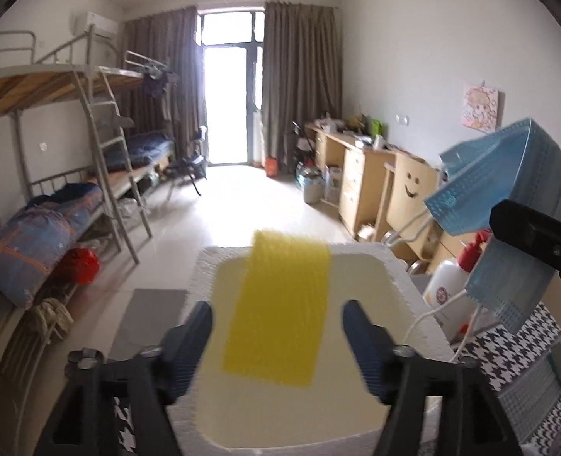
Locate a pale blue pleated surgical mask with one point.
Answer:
(507, 189)

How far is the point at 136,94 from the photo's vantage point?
105.82 inches

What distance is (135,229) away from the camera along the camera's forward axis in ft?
6.330

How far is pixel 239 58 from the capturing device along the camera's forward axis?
2856 mm

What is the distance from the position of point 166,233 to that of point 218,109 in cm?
224.3

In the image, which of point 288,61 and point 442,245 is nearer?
point 442,245

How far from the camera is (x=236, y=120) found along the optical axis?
332.8 cm

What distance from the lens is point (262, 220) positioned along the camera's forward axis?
7.069 feet

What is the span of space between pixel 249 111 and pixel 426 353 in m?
3.702

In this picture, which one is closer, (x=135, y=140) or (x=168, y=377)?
(x=168, y=377)

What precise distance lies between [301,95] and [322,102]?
332 millimetres

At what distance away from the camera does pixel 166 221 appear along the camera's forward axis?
2.084 meters

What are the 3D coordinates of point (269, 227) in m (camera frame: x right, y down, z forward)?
(-0.092, -0.008, 2.069)

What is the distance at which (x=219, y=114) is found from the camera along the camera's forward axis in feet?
10.602

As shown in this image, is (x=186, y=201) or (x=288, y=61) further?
(x=288, y=61)

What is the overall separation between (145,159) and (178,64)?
1581 mm

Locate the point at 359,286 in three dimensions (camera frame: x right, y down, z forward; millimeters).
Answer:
(73, 53, 206)

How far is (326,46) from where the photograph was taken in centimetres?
272.2
